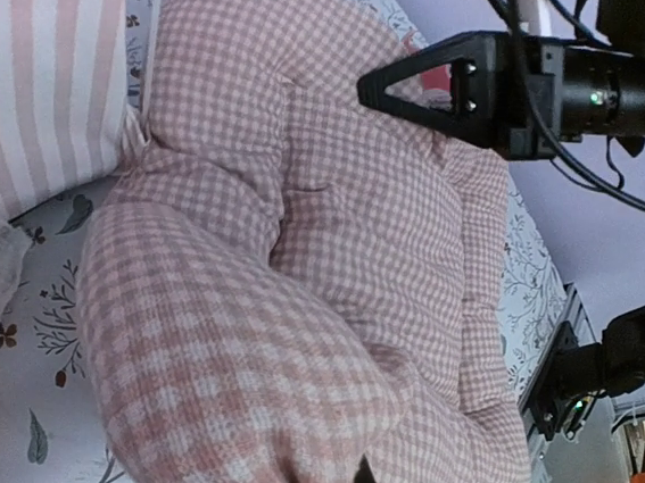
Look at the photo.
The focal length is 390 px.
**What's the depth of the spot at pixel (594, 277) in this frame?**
55.8cm

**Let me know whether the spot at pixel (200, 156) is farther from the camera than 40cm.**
no

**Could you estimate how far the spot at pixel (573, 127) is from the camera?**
18.5cm

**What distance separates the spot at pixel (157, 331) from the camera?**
8.9cm

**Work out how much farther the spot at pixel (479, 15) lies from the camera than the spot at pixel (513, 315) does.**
12.9cm

